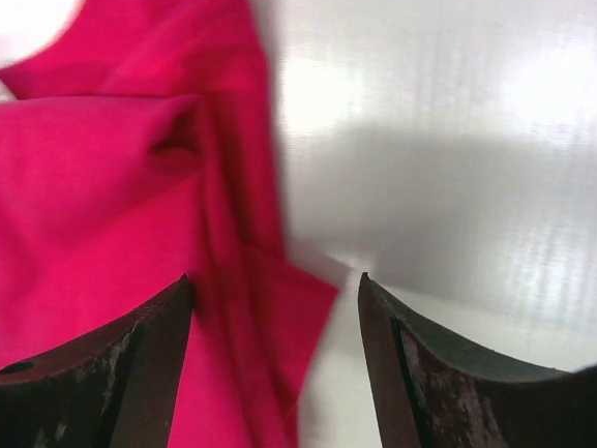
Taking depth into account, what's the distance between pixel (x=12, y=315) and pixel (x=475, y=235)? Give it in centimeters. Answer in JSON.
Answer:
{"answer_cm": 21.4}
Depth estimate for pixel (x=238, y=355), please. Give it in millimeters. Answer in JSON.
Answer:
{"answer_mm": 165}
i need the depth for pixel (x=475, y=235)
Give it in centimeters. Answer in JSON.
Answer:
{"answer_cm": 13.7}
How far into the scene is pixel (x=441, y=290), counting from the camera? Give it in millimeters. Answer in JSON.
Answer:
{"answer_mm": 147}
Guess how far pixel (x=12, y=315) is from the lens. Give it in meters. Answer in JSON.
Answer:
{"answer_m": 0.196}
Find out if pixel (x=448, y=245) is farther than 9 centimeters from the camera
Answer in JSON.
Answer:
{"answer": true}
